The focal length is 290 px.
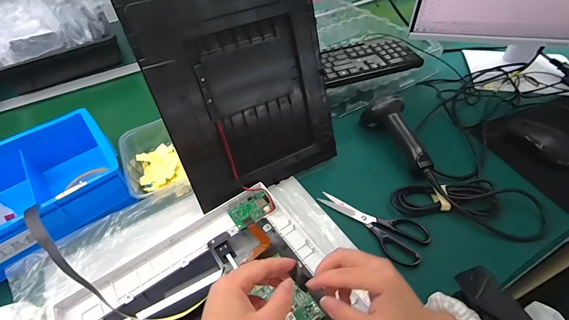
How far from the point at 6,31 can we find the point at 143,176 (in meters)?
0.616

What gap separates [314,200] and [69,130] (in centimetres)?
49.5

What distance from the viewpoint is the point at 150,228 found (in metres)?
0.439

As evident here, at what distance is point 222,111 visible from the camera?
40.0cm

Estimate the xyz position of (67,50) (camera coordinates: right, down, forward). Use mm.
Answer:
(-550, -277, 744)

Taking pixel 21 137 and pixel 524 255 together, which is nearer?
pixel 524 255

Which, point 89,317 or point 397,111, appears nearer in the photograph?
point 89,317

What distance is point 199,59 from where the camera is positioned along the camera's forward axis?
1.192ft

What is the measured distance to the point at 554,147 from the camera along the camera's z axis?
473 millimetres

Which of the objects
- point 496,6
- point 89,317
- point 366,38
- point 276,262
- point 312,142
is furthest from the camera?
point 366,38

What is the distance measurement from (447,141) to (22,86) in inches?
37.71

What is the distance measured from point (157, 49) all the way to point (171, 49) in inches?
0.61

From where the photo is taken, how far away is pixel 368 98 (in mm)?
621

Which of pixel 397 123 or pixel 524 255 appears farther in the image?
pixel 397 123

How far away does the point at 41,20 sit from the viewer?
2.526 feet

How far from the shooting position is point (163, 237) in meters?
0.422

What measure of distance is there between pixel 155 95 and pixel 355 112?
374mm

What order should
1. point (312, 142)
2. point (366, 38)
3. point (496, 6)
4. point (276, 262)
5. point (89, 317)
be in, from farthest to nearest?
1. point (366, 38)
2. point (496, 6)
3. point (312, 142)
4. point (89, 317)
5. point (276, 262)

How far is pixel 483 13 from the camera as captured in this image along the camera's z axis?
557 millimetres

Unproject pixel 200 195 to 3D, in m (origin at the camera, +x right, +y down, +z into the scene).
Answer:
(-0.123, 0.053, 0.430)

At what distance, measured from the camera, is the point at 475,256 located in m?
0.393

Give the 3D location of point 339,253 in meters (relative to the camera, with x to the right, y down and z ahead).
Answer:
(0.051, 0.086, 0.271)

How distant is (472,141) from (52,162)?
765 mm
